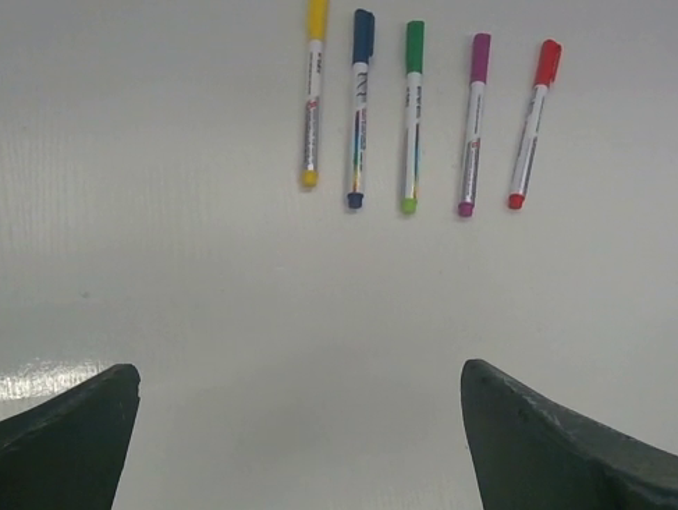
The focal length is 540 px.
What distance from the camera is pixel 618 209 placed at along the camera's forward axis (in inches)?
16.19

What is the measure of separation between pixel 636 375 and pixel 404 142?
9.21 inches

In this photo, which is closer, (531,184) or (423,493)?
(423,493)

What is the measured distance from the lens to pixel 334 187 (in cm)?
34.9

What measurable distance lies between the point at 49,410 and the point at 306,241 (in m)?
0.238

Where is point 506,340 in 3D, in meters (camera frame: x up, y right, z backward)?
(-0.057, 0.111, -0.361)

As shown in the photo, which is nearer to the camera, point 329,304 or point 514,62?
point 329,304

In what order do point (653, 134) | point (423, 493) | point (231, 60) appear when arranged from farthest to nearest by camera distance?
point (653, 134) > point (231, 60) > point (423, 493)

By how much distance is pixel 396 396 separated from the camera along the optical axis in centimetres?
33.1

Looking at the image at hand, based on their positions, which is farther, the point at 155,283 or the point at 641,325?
the point at 641,325

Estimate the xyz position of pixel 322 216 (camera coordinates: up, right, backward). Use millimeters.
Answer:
(24, -11, -343)

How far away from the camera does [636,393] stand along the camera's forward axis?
0.381 m

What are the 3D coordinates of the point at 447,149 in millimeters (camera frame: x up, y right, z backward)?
(72, 75, -380)

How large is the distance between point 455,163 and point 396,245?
7.7cm

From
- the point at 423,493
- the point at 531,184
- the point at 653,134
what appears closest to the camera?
the point at 423,493

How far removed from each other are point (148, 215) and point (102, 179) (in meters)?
0.033

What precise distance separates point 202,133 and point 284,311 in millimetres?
120

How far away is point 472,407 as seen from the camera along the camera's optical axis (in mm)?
135

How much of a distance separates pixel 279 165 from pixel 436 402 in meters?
0.178

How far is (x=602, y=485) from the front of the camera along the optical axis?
7.3 centimetres

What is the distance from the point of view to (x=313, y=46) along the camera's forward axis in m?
0.360

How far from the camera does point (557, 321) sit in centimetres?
37.5

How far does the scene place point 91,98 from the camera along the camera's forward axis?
318 mm
